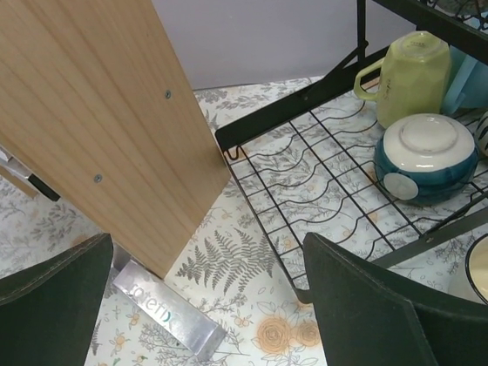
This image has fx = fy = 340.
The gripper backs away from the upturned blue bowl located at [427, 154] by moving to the left.
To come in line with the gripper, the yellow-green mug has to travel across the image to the left.
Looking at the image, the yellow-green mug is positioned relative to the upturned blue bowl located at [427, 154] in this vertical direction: up.
